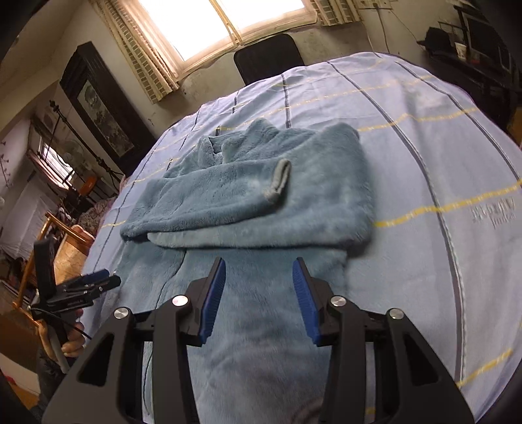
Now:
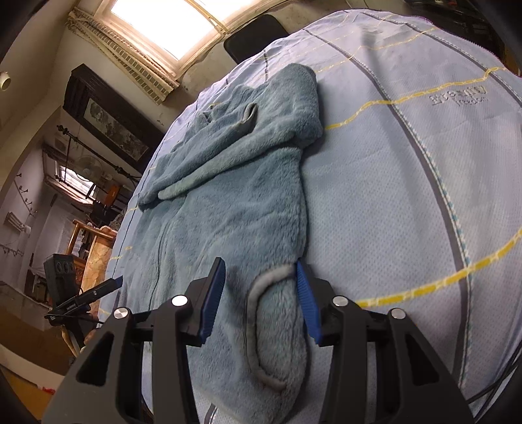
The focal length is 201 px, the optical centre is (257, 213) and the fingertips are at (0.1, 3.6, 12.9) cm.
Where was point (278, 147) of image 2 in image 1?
[324, 246]
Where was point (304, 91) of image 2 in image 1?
[361, 175]
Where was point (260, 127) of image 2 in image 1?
[300, 205]
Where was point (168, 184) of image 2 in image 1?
[163, 230]
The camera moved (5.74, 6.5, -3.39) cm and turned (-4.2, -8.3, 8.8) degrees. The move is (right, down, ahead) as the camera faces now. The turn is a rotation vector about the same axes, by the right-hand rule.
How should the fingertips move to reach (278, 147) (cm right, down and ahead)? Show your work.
In image 1: (324, 246)
Lens distortion: small
With the camera's turn undone = (324, 246) rotated by (4.2, 8.3, -8.8) degrees = (361, 219)
Shift in x = 361 - 278 = 83 px
Pixels from centre = 361 - 257 = 104 px
Depth = (focal length * move right - pixels from centre * move ahead) / shift = (201 * 5.74 - 104 * (-3.39)) / 83 = (1153.74 - (-352.56)) / 83 = 1506.3 / 83 = 18.1 cm
Right of the camera: about 2.0 cm
Down from the camera: about -6.2 cm
From the fingertips = (right, down, depth) - fingertips = (2.0, -6.2, 18.1) - (0.1, 3.6, 12.9) = (1.9, -9.8, 5.2) cm
Would the fingertips close on that exact spot? no
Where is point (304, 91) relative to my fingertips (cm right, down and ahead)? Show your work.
In image 1: (361, 175)
Lens distortion: large, but it has little effect on this depth
With the camera's turn undone = (361, 175) rotated by (4.2, 8.3, -8.8) degrees = (394, 136)
Shift in x = 394 - 304 = 90 px
Pixels from centre = 394 - 257 = 137 px
Depth = (focal length * move right - pixels from centre * move ahead) / shift = (201 * 5.74 - 137 * (-3.39)) / 90 = (1153.74 - (-464.43)) / 90 = 1618.17 / 90 = 18.0 cm
Right of the camera: about 4.9 cm
Down from the camera: about -12.9 cm
From the fingertips = (right, down, depth) - fingertips = (4.9, -12.9, 18.0) - (0.1, 3.6, 12.9) = (4.8, -16.5, 5.1) cm
Would the fingertips close on that exact spot? no
